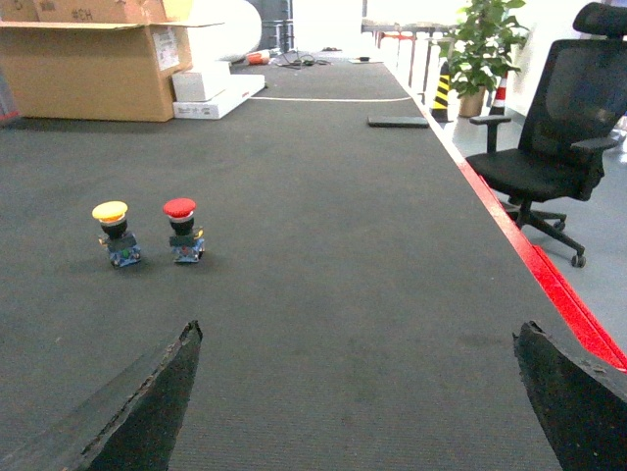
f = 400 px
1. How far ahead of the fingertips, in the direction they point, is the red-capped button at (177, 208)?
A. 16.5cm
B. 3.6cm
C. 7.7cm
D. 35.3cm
D
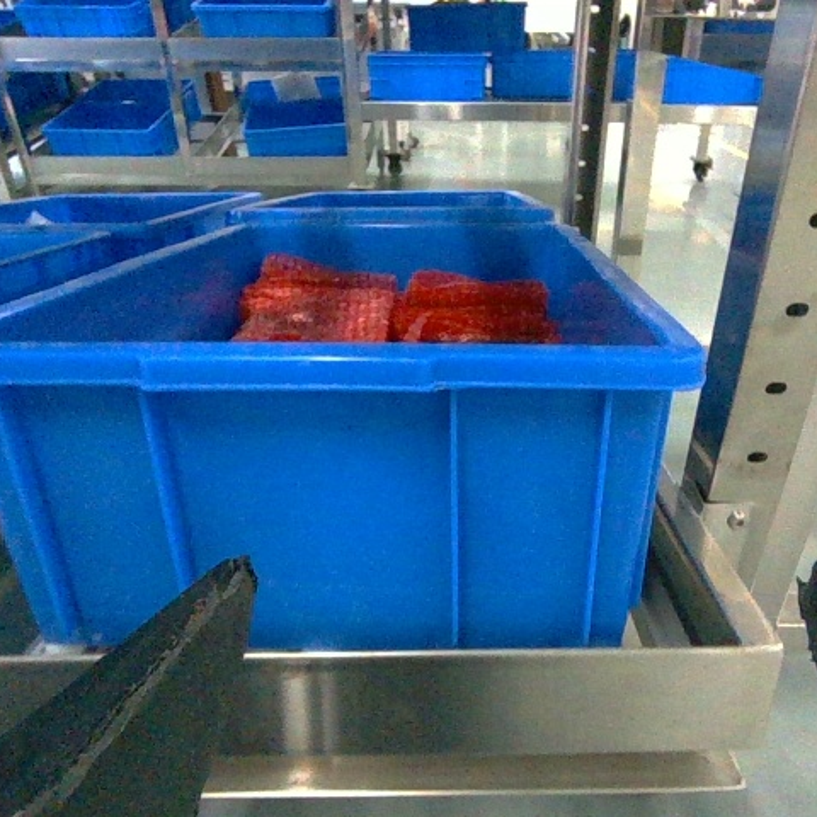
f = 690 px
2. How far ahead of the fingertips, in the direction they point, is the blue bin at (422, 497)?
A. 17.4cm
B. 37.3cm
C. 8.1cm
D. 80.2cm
A
